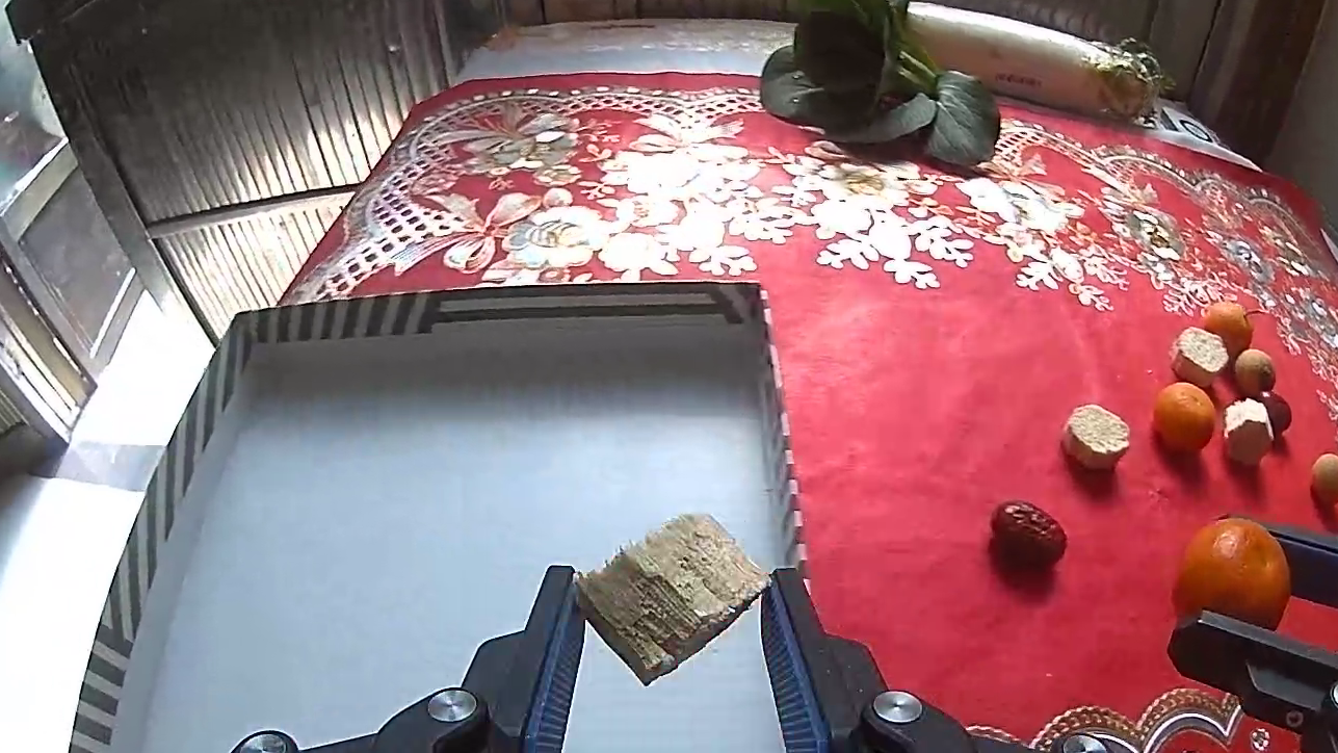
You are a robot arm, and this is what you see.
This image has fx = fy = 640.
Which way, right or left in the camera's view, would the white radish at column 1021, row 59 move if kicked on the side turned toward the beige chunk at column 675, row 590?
right
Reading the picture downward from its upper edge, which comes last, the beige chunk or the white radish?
the beige chunk
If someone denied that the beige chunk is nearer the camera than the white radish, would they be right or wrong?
wrong
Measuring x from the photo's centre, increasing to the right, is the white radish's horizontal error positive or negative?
positive
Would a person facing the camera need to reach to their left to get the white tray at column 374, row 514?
no
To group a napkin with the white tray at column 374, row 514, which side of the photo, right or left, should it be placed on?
left
